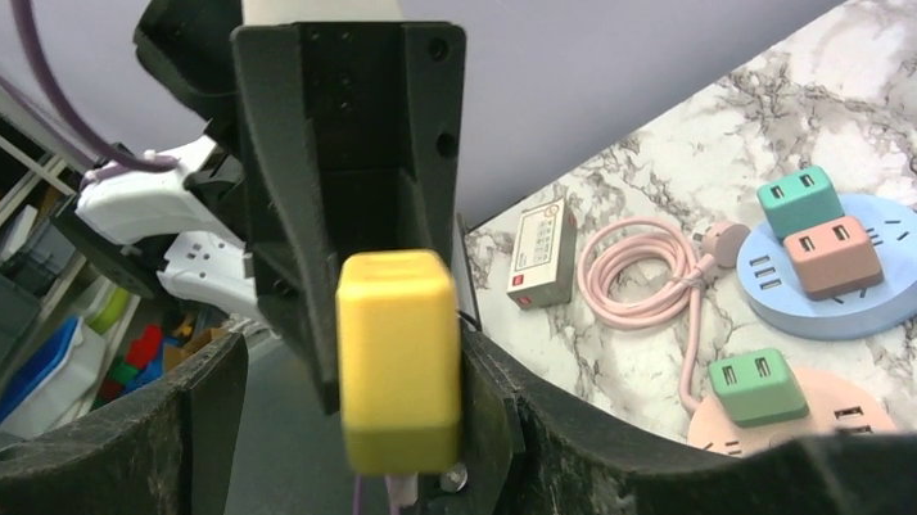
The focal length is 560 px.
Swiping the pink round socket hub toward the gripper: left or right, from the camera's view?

left

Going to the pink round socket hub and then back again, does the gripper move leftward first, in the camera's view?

no

